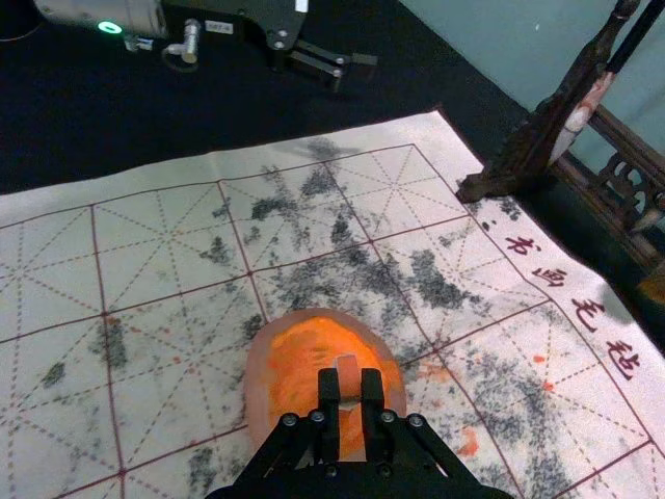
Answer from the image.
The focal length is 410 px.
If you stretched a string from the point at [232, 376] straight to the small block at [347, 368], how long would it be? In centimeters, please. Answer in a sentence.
The distance from the point at [232, 376] to the small block at [347, 368] is 12.0cm.
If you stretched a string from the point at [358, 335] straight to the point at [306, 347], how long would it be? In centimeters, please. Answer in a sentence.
The distance from the point at [358, 335] to the point at [306, 347] is 3.4cm.
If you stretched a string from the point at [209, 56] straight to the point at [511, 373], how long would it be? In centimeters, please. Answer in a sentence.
The distance from the point at [209, 56] to the point at [511, 373] is 44.1cm.
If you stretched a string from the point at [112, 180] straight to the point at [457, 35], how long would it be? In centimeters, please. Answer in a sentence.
The distance from the point at [112, 180] to the point at [457, 35] is 45.6cm.
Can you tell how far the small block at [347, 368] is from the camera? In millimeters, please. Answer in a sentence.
The small block at [347, 368] has a depth from the camera of 155mm.
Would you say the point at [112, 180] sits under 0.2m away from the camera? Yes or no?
no
